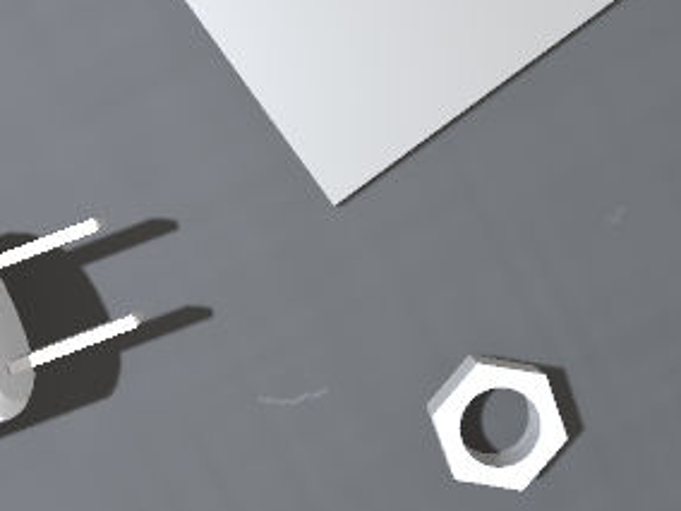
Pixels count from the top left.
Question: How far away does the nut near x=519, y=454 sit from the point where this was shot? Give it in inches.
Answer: 6.5 inches from the camera.

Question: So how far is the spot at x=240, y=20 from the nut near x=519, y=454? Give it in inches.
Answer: ~2.7 inches

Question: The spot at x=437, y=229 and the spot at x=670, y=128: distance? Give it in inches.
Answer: 1.4 inches or so.

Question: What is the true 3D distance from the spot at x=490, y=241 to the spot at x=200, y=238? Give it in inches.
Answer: About 1.6 inches apart.

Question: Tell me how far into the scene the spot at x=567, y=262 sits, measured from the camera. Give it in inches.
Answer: Somewhere near 6.7 inches.

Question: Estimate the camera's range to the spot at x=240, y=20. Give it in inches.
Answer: Its depth is about 6.4 inches.

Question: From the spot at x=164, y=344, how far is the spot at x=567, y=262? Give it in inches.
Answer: Looks like 2.2 inches.

